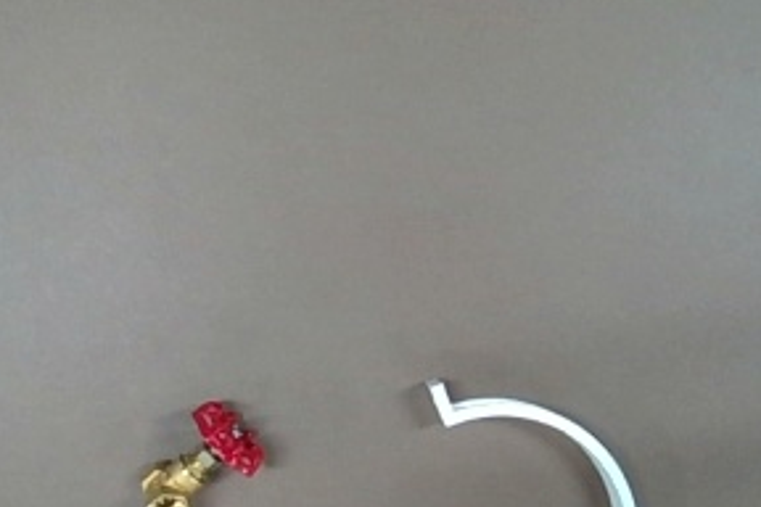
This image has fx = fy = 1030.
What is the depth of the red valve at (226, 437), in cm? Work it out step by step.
Actual size ~ 5.1 cm
Opposite edges: (201, 404), (255, 473)
Size in the image = sqrt((255 - 201)**2 + (473 - 404)**2) = 88 px
Depth = focal length * actual size / size in the image = 1030 * 5.1 / 88 = 59.7 cm
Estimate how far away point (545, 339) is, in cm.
61.7
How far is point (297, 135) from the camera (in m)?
0.61
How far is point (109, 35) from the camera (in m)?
0.61
